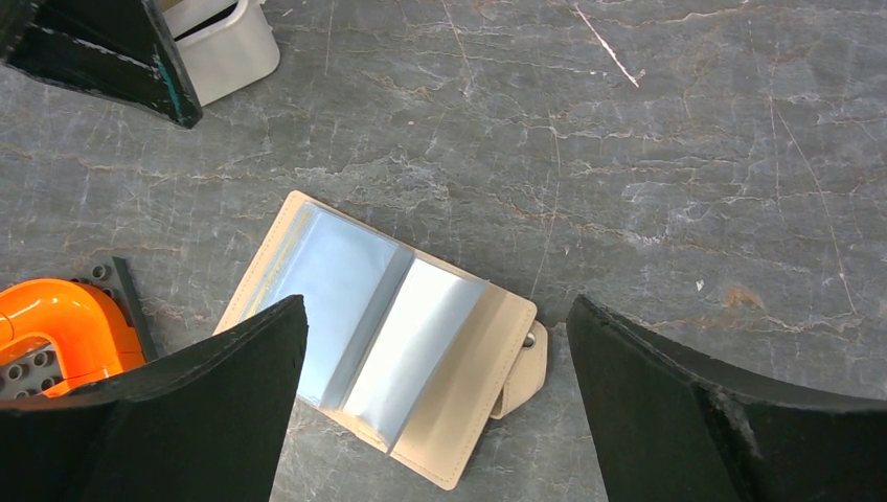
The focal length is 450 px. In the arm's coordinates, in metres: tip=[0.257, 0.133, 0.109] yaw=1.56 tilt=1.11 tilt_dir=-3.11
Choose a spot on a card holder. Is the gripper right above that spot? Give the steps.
Card holder: at (397, 335)
Spot straight below the gripper: (453, 321)
Gap right in the picture ~ -0.030 m
Gap up in the picture ~ -0.006 m
Picture right, in the arm's axes = (cos(yaw), sin(yaw)) = (cos(1.56), sin(1.56)) = (0.011, 1.000)
Picture up, in the arm's axes = (-sin(yaw), cos(yaw)) = (-1.000, 0.011)
Move = gap right * picture right + gap up * picture up = -0.030 * (0.011, 1.000) + (-0.006) * (-1.000, 0.011) = (0.006, -0.030) m
Target = tip + move = (0.257, 0.133) + (0.006, -0.030) = (0.263, 0.103) m
Length of the move = sqrt(0.006**2 + (-0.030)**2) = 0.031 m
Lined up (within 0.02 m)? 0.031 >= 0.02, so no
